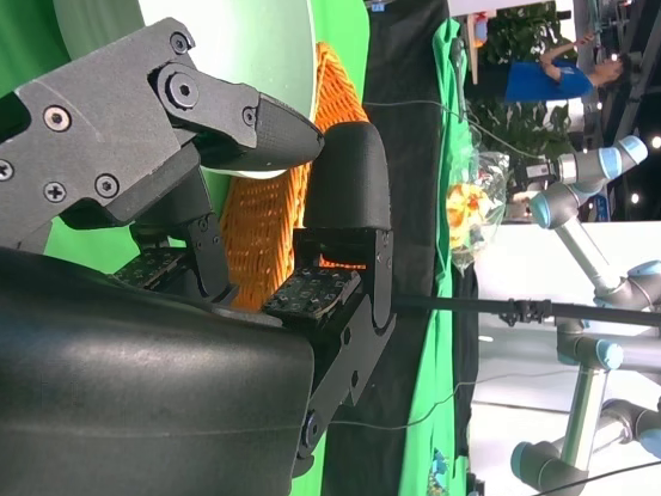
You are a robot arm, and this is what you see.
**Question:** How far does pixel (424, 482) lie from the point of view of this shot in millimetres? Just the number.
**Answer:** 840

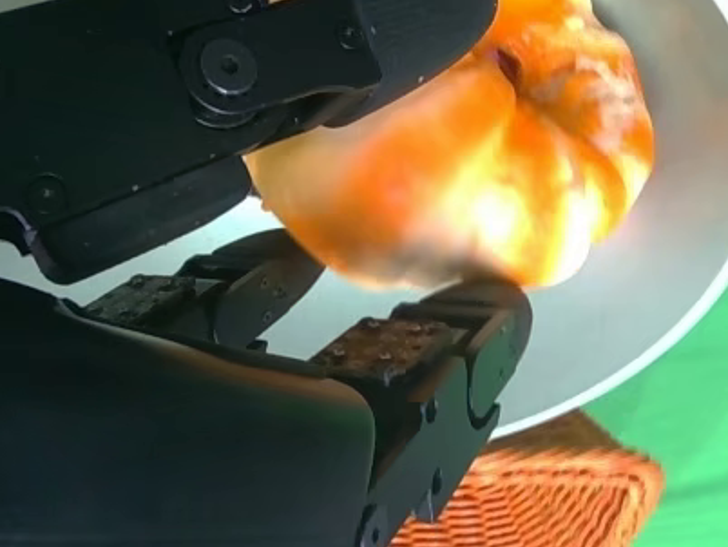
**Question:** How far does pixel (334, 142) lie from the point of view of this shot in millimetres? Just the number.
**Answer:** 125

